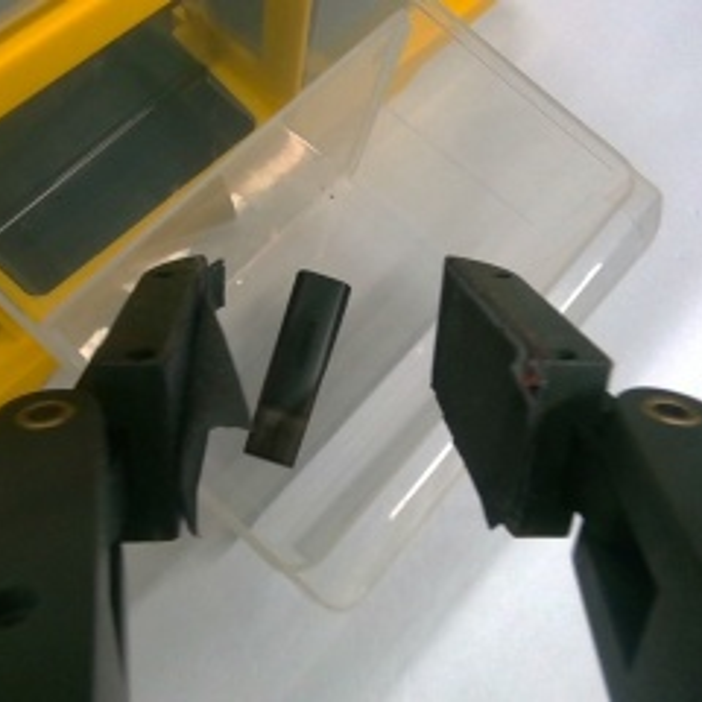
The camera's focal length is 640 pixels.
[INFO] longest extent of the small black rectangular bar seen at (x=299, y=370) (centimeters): 6.0
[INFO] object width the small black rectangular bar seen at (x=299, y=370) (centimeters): 1.7
